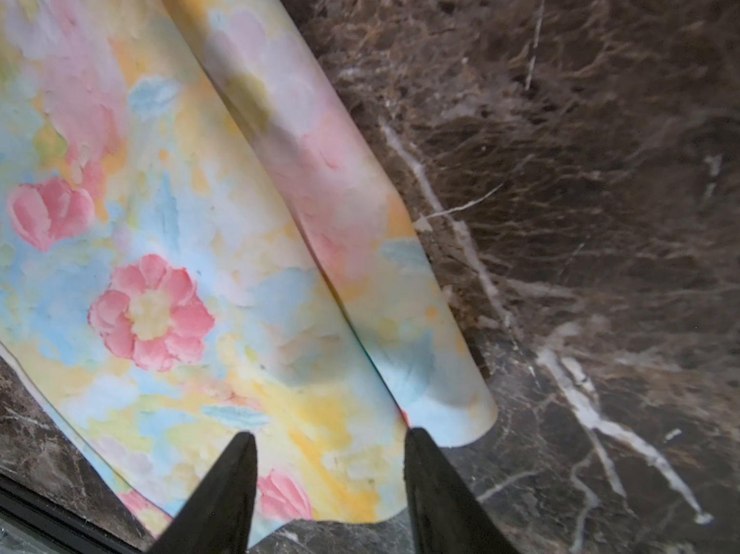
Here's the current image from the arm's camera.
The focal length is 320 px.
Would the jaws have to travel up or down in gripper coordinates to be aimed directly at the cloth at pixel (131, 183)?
up
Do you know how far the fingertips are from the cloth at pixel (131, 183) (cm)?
10.6 cm
